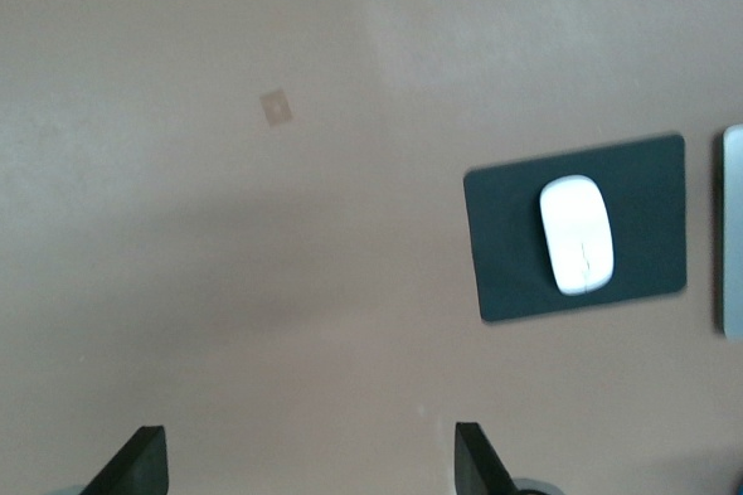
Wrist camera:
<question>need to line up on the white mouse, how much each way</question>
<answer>right: 0.222 m, up: 0.080 m</answer>
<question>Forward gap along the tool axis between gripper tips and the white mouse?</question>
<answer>0.299 m</answer>
